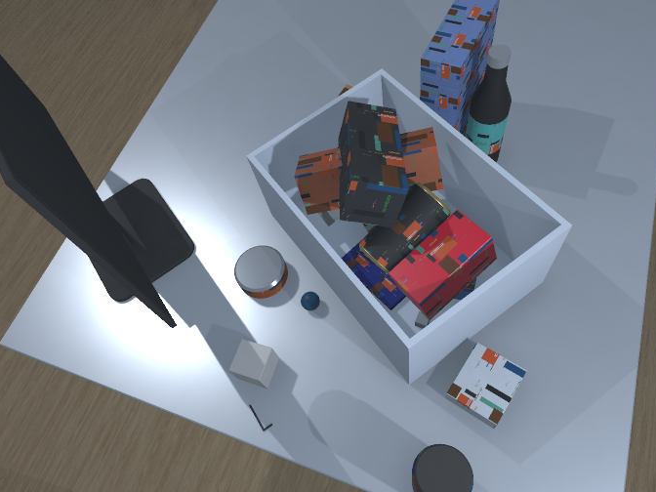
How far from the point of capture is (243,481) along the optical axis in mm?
1448

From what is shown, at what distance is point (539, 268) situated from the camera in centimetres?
72.9

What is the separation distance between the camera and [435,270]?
69.0 cm

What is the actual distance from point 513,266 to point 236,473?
1.13m

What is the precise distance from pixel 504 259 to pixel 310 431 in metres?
0.40

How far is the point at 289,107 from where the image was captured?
105.8cm

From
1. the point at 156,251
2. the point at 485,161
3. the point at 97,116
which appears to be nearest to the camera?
the point at 485,161

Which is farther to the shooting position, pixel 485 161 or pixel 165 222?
pixel 165 222

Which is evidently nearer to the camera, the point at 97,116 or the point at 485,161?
the point at 485,161

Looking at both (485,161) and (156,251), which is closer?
(485,161)

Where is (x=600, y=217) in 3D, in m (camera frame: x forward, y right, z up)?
(0.849, 0.434, 0.046)

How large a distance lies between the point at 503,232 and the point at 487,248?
123mm

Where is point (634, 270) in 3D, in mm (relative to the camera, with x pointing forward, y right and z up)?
(800, 457, -37)

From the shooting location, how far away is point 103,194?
1017 mm

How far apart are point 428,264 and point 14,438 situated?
1.54 meters

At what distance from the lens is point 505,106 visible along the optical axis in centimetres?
80.0

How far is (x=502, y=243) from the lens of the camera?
827 mm

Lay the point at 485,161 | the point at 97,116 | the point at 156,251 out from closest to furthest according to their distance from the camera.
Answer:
the point at 485,161 → the point at 156,251 → the point at 97,116

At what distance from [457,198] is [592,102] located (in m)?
0.33

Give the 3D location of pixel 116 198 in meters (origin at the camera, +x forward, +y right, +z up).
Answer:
(0.995, -0.407, 0.091)

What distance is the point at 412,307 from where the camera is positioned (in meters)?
0.82

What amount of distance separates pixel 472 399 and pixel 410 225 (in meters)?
0.25

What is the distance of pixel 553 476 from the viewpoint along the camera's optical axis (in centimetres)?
68.4
